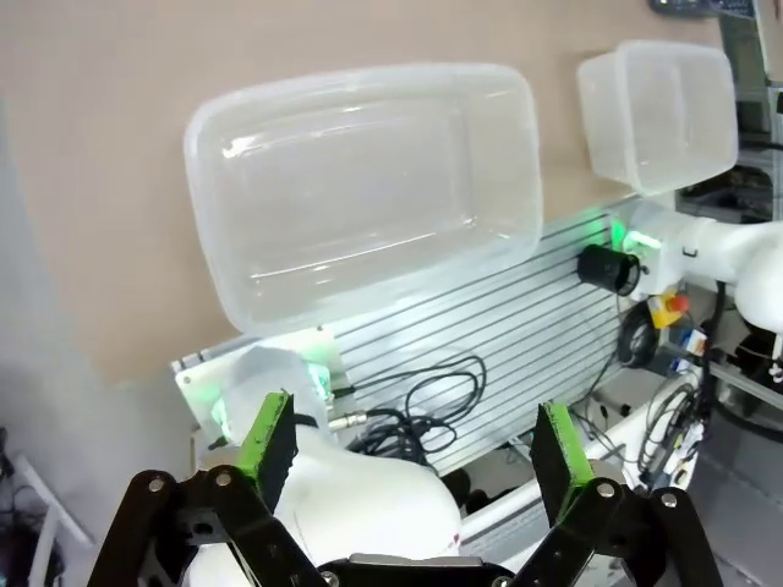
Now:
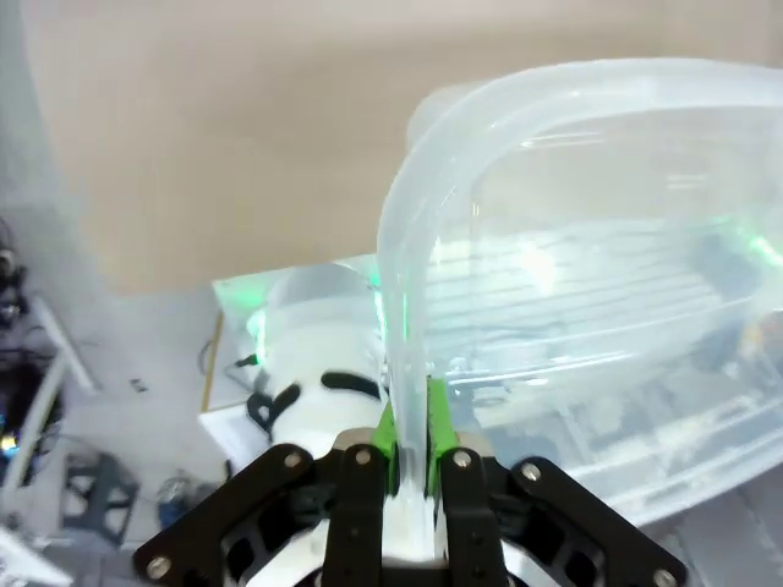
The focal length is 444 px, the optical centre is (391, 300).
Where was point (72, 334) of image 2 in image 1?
[57, 490]
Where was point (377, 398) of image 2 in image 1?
[315, 427]
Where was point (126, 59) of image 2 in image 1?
[94, 204]
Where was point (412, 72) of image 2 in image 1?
[284, 182]
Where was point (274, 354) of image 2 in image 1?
[235, 425]
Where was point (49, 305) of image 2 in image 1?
[32, 463]
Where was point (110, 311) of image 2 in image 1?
[90, 462]
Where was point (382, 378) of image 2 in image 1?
[322, 419]
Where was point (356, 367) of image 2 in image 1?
[299, 413]
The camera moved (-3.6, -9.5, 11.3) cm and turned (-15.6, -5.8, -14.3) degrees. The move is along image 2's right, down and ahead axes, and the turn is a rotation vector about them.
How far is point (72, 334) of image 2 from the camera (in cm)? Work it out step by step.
In image 1: (57, 490)
Lens distortion: too large to triangulate
Estimated depth ≈ 136.8 cm
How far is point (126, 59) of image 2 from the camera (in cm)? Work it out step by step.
In image 1: (94, 204)
Lens distortion: too large to triangulate
Estimated depth ≈ 23.3 cm
